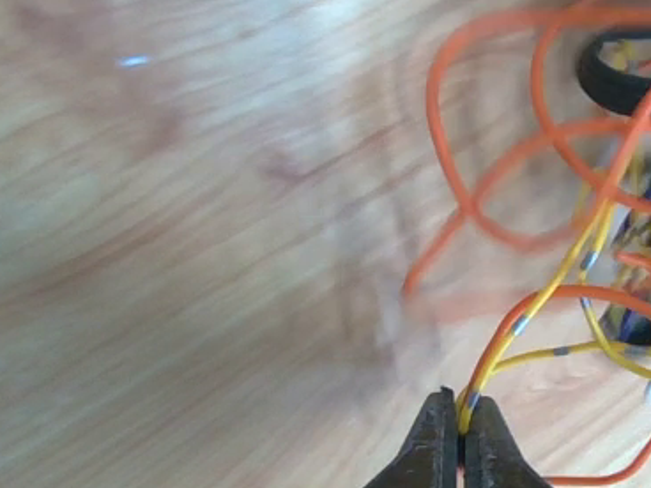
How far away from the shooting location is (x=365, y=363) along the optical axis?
0.491 feet

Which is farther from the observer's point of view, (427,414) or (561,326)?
(561,326)

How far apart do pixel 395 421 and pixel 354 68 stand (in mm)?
81

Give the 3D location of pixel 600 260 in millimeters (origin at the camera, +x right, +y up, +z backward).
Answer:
(62, -3, -166)

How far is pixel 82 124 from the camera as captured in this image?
0.336 feet

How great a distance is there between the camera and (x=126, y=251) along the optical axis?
0.113 m

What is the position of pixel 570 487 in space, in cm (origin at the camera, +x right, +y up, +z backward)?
(7.8, -7.8, -23.0)

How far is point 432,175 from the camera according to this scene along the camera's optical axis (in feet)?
0.445

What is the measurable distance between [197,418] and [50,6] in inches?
2.73

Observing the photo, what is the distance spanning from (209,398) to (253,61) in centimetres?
5.8

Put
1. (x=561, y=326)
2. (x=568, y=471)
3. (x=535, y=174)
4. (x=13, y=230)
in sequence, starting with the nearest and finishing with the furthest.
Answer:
(x=13, y=230) → (x=535, y=174) → (x=561, y=326) → (x=568, y=471)

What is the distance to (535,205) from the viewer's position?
0.154 metres

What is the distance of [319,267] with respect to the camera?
133mm

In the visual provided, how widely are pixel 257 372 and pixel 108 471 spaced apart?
2.9 centimetres

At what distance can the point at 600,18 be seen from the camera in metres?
0.137

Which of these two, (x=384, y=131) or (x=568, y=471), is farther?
(x=568, y=471)

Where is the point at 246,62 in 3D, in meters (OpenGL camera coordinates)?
(-0.010, 0.024, -0.109)

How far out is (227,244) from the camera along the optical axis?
0.121 m

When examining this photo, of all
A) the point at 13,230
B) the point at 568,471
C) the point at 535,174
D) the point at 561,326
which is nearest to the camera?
the point at 13,230

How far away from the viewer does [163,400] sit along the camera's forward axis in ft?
0.424

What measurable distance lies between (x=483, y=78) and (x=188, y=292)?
0.197ft

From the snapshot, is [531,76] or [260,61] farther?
[531,76]
